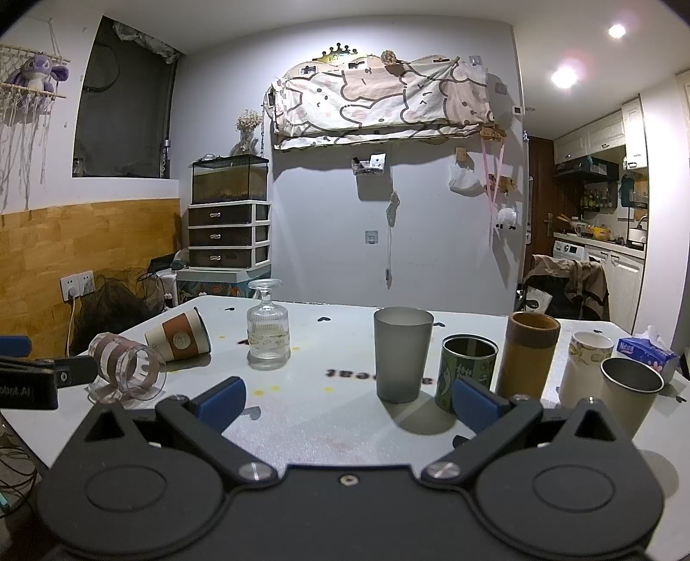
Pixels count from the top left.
If the picture stays fixed, which way must the frame move to put the metal cup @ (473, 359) in the centre, left or right?
right
If the metal cup were pushed directly away from the centre of the photo, which way would it move in the image, left or right?
right
